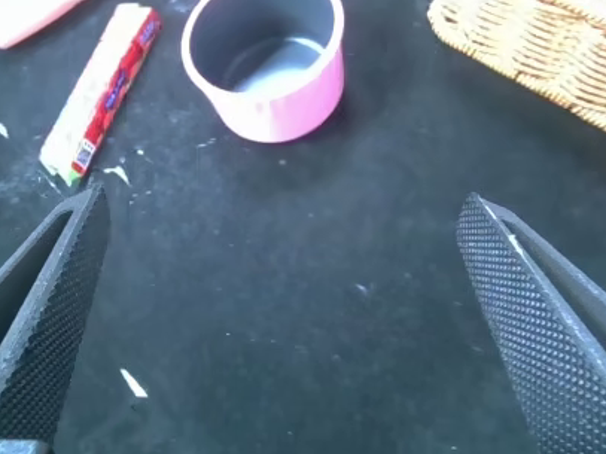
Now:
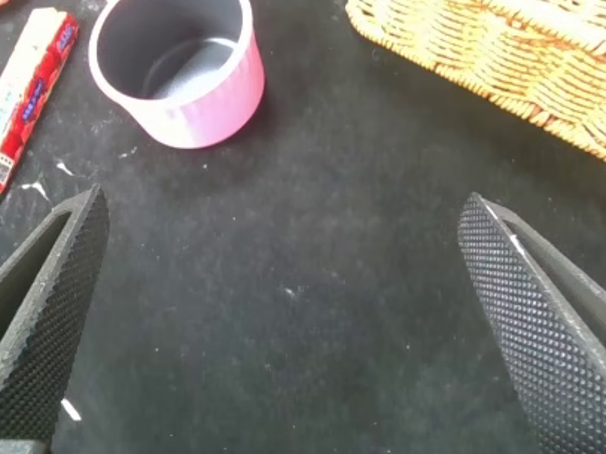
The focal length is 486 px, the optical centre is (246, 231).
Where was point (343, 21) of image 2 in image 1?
[424, 27]
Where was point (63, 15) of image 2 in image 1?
[147, 10]
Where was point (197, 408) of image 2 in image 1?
[265, 392]
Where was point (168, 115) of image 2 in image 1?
[257, 108]
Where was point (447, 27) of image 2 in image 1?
[536, 36]
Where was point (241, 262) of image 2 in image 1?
[314, 255]
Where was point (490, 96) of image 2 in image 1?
[572, 107]
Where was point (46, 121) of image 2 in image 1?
[127, 110]
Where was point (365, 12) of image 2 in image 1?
[448, 19]
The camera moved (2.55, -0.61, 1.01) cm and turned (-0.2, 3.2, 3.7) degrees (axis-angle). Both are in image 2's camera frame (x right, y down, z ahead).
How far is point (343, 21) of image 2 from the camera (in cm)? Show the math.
In image 1: (424, 27)
Lens distortion: small
Without the rotation = (424, 27) rotated by (0.2, -3.2, -3.7) degrees = (381, 19)
Shift in x = 381 - 343 = 38 px
Pixels from centre = 381 - 246 = 135 px
Depth = (focal length · move right - pixels from centre · move ahead) / shift = (486 · 2.55 - 135 · 1.01) / 38 = (1239.3 - 136.35) / 38 = 1102.95 / 38 = 29.0 cm
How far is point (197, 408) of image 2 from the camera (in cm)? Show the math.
In image 1: (265, 392)
Lens distortion: small
Without the rotation = (265, 392) rotated by (0.2, -3.2, -3.7) degrees = (248, 389)
Shift in x = 248 - 197 = 51 px
Pixels from centre = 248 - 246 = 2 px
Depth = (focal length · move right - pixels from centre · move ahead) / shift = (486 · 2.55 - 2 · 1.01) / 51 = (1239.3 - 2.02) / 51 = 1237.28 / 51 = 24.3 cm
